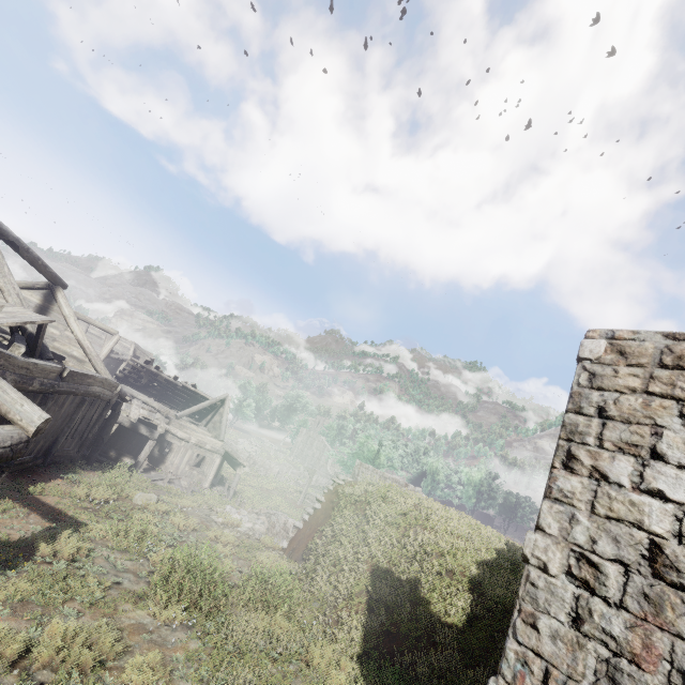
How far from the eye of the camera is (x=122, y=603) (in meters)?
6.38

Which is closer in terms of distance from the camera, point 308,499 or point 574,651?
point 574,651

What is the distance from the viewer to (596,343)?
411 centimetres

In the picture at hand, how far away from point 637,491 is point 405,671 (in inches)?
246

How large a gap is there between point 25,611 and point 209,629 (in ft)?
9.52

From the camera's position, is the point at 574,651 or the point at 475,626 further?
the point at 475,626

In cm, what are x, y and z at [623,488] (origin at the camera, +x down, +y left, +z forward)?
(140, -269, 328)

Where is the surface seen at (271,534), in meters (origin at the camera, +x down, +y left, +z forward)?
(7.09, 2.63, 12.63)

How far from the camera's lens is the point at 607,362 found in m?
3.95

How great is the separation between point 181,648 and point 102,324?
2404cm

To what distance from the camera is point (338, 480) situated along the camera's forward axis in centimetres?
1271

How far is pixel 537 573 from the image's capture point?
3.34 m

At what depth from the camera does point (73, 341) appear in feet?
47.9

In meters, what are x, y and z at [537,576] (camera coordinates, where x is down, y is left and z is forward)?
(2.27, -1.90, 3.33)

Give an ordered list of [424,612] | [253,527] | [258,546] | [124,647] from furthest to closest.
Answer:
[253,527], [258,546], [424,612], [124,647]

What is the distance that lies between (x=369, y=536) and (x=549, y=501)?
25.1 feet

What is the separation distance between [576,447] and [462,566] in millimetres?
6665

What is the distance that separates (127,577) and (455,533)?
27.0 feet

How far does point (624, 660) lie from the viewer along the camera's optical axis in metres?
2.73

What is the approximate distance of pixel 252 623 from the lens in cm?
690

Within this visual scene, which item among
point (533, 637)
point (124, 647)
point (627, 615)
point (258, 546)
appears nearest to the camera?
point (627, 615)

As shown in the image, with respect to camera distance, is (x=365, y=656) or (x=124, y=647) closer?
(x=124, y=647)

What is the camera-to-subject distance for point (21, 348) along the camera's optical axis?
8.62 m
